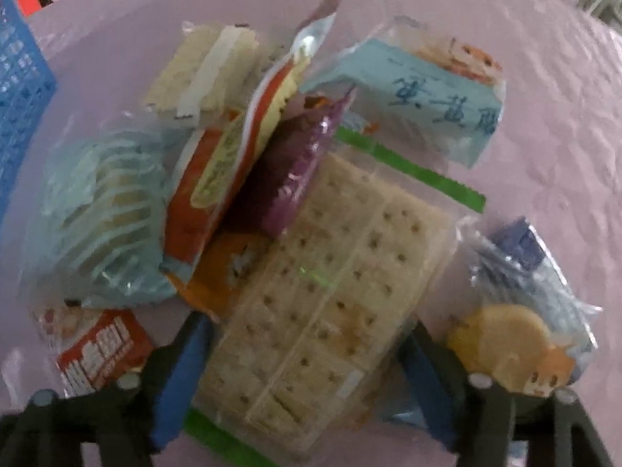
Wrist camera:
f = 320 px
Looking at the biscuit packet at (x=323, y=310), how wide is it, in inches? That'd be about 2.2 in.
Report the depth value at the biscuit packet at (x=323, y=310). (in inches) Somewhere near 4.1 in.
